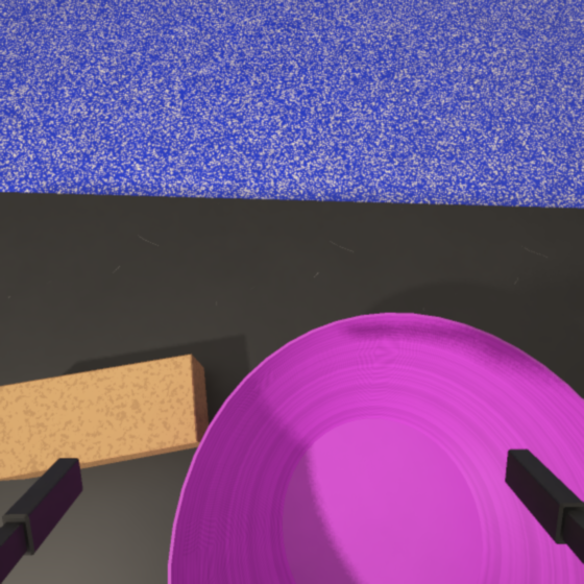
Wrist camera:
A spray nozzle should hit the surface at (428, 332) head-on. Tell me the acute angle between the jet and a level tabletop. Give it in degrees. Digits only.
17
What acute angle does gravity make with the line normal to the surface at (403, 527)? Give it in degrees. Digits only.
0
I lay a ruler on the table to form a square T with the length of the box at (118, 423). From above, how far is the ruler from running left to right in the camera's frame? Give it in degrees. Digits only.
79
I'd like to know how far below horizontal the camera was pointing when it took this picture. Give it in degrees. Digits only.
66
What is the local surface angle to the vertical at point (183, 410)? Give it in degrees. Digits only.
90
